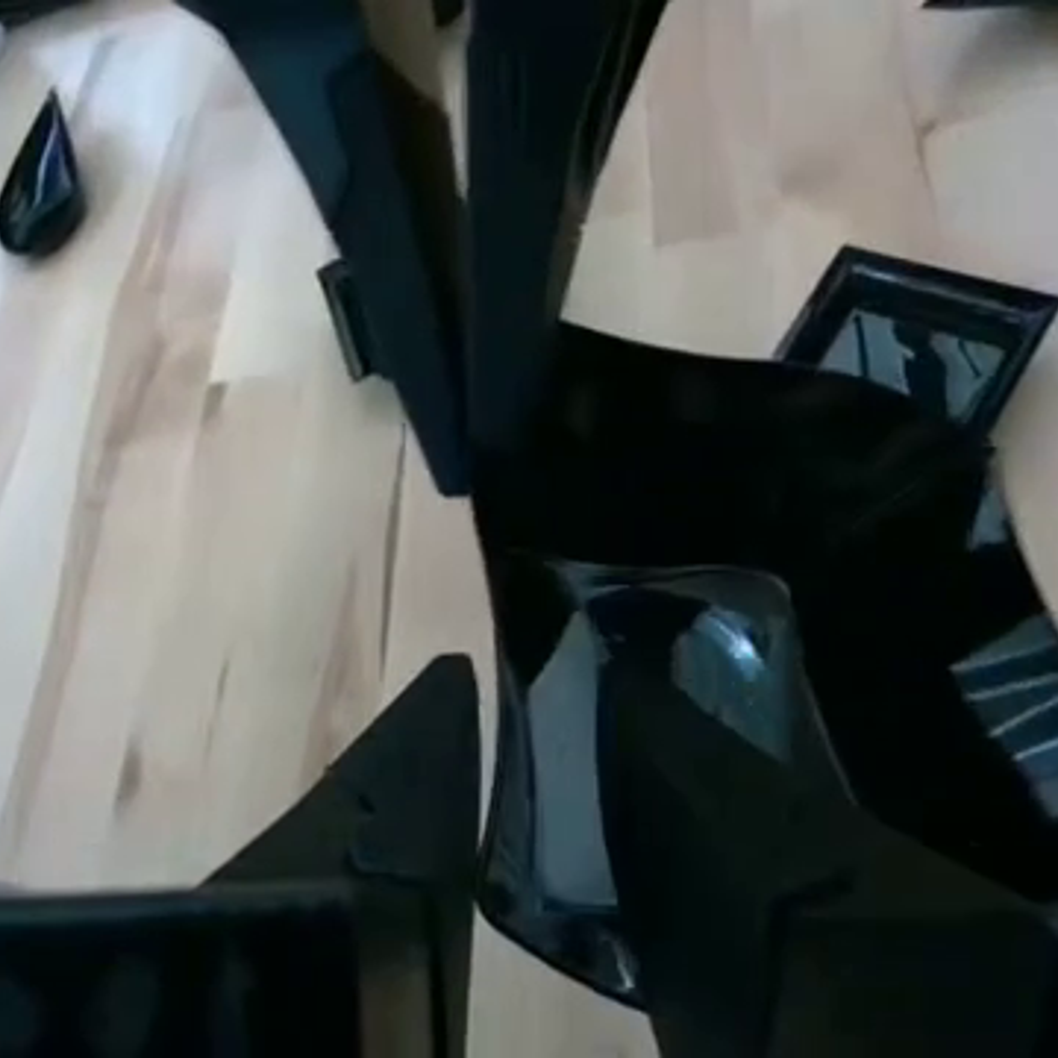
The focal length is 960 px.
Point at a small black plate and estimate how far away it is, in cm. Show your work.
Position in the image: (906, 324)
Edges: (818, 291), (1023, 366)
Size in the image = √((1023 − 818)² + (366 − 291)²) = 218 px
Real size ≈ 5.8 cm
Depth = focal length × real size / size in the image = 960 × 5.8 / 218 = 25.5 cm
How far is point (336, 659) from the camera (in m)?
0.292
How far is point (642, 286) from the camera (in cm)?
32.2
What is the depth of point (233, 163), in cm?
43.8
